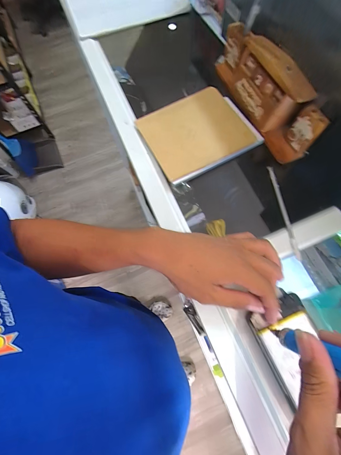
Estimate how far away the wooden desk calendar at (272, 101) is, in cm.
34.4
